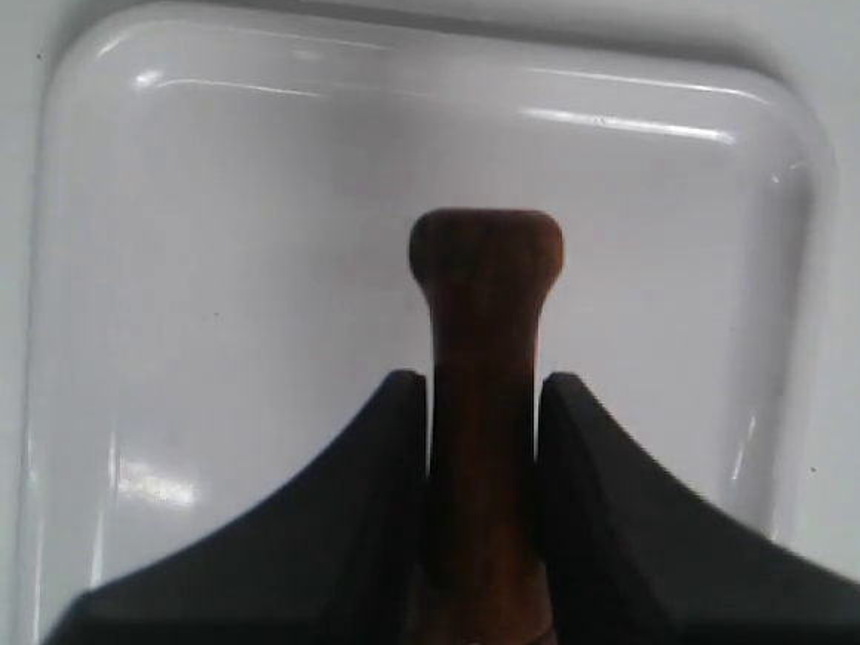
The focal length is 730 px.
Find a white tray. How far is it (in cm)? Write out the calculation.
Pixel: (120, 98)
Edges: (32, 319), (791, 348)
Span in pixels = sqrt((791 - 32)^2 + (348 - 319)^2) = 760 px
Actual span ≈ 20.4 cm
Distance from the camera = focal length * actual span / span in pixels = 730 * 20.4 / 760 = 19.6 cm
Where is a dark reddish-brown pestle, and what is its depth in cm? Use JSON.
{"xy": [482, 364], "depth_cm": 10.4}
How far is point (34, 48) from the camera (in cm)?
18.8
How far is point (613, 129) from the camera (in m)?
0.194
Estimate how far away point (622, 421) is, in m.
0.203
